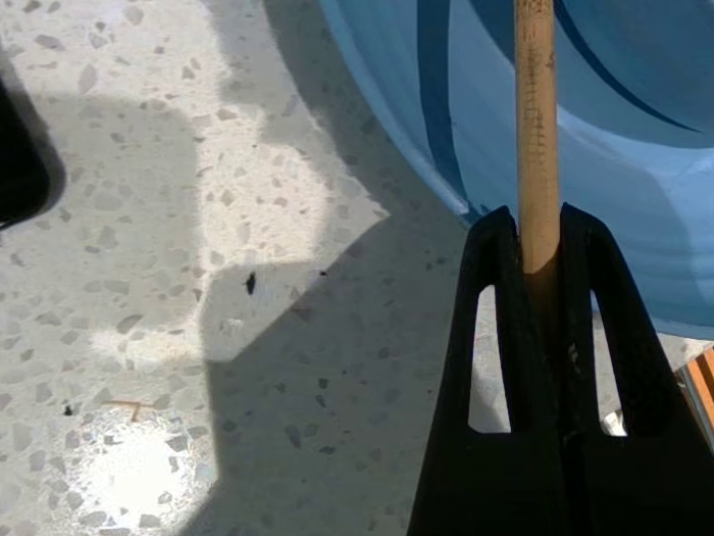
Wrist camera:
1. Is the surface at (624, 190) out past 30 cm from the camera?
no
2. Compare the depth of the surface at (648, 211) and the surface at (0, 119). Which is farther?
surface at (648, 211)
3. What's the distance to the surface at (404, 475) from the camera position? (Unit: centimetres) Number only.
16.3
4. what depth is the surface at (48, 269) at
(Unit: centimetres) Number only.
15.2
